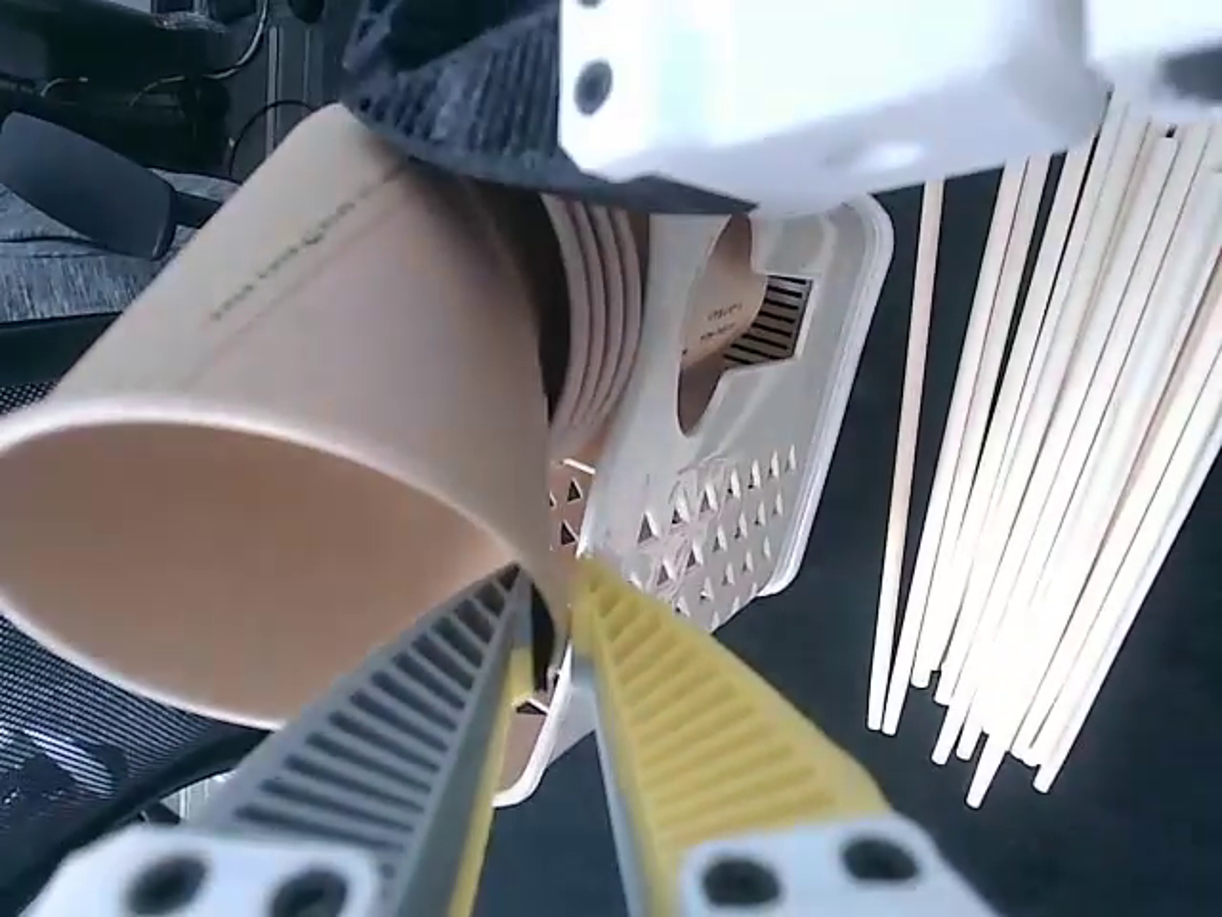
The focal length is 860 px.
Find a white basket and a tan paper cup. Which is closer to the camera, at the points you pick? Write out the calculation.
White basket: pixel (701, 516), depth ≈ 22.5 cm
Tan paper cup: pixel (235, 554), depth ≈ 18.4 cm
Compare the depths: 18.4 < 22.5
Closer: tan paper cup
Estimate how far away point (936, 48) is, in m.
0.073
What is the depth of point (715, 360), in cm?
21.2
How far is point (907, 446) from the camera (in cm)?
28.3
